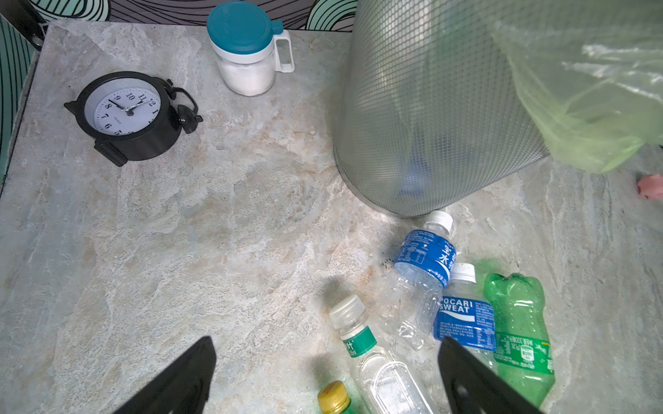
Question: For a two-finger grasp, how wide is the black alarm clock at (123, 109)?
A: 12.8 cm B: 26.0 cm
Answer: A

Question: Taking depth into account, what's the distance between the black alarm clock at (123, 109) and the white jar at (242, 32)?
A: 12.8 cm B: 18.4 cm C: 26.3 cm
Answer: B

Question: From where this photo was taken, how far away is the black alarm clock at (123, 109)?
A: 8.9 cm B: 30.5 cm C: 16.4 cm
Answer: B

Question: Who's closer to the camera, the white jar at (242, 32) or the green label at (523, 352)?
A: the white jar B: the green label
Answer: B

